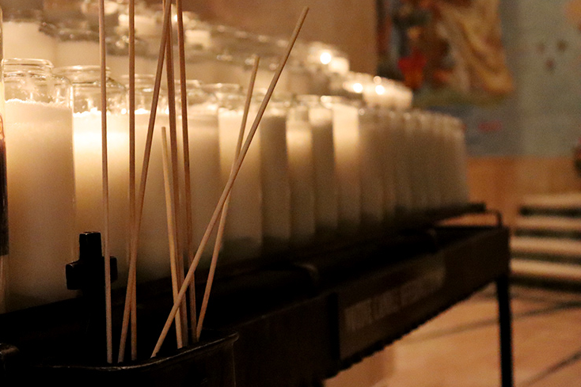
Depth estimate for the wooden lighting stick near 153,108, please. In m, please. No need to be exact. 0.71 m
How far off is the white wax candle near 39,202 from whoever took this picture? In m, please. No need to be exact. 0.82 m
